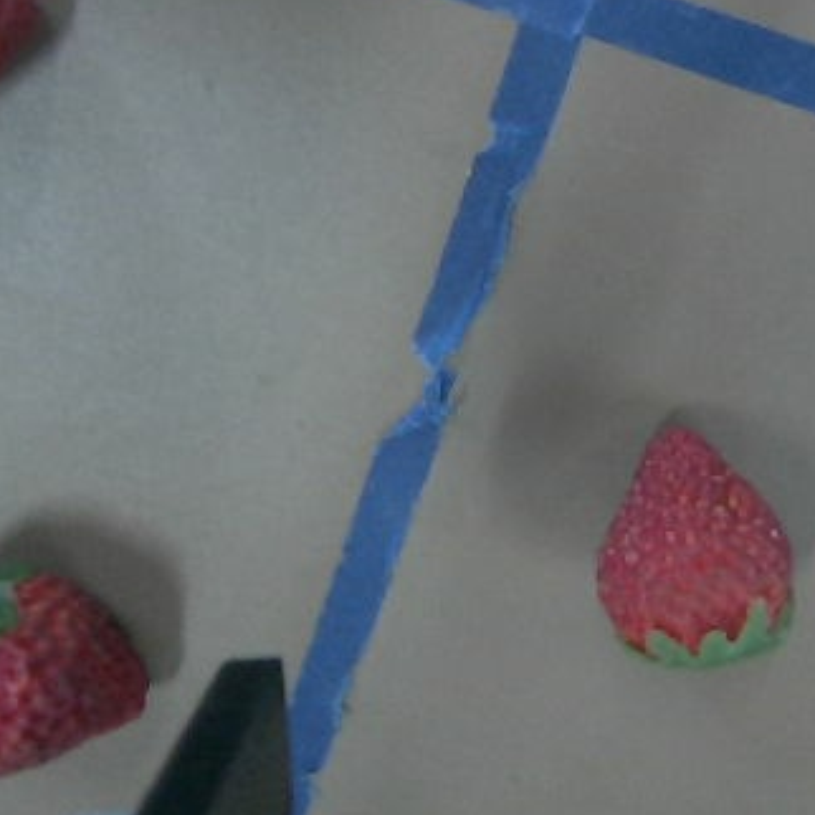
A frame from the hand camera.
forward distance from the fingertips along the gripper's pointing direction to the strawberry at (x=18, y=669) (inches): 0.6
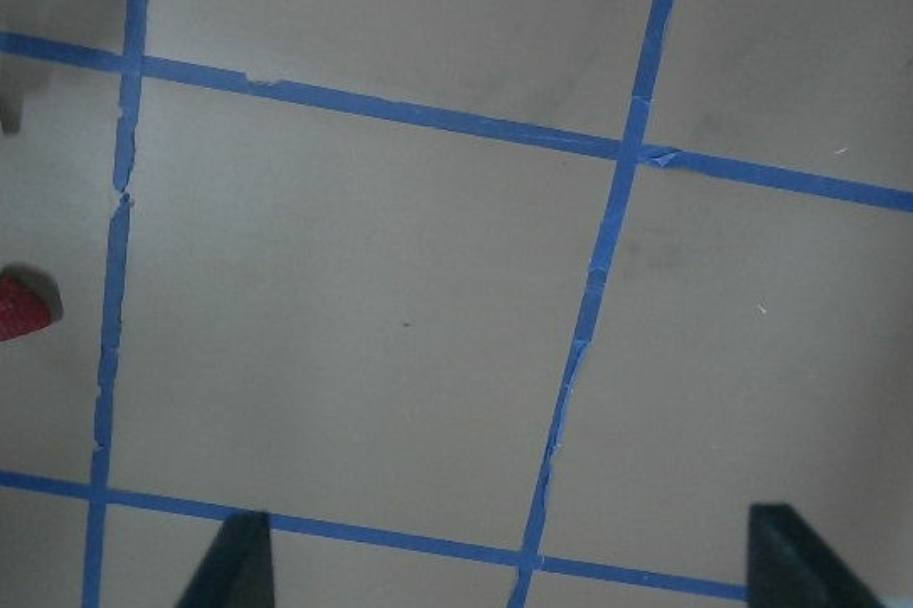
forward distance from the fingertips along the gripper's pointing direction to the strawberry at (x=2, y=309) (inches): 8.5
